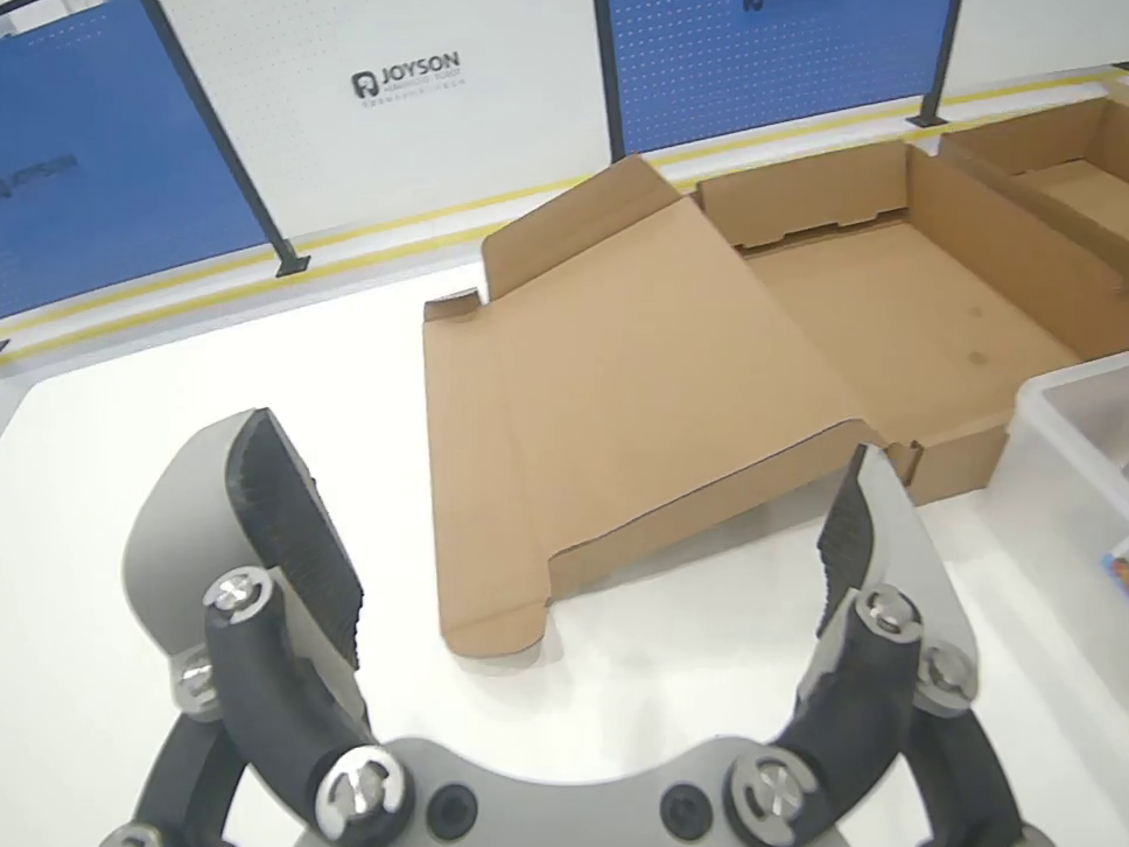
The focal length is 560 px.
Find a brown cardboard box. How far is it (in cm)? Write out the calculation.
Position in the image: (633, 386)
Edges: (431, 455), (1056, 232)
Size in pixels = sqrt((1056 - 431)^2 + (455 - 232)^2) = 664 px
Real size ≈ 49.0 cm
Distance from the camera = focal length * real size / size in pixels = 560 * 49.0 / 664 = 41.3 cm
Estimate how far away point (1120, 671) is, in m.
0.241
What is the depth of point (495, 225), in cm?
232.8
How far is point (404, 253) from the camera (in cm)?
229.6
